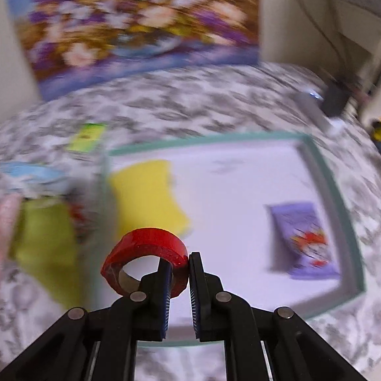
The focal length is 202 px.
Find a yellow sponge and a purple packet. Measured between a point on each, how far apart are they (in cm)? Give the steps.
Yellow sponge: at (148, 193), depth ≈ 21.6 cm
Purple packet: at (303, 239), depth ≈ 18.0 cm
Offset in the image plane ≈ 17.2 cm
Depth offset = 21.6 − 18.0 = 3.6 cm
Distance = √(offset in the image plane² + depth offset²) = √(17.2² + 3.6²) = 17.6 cm
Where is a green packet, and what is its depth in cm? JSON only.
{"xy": [88, 137], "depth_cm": 28.8}
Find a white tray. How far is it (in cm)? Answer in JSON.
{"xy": [338, 202], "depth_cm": 19.8}
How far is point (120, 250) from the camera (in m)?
0.107
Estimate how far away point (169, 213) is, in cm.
20.4
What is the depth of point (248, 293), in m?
0.186
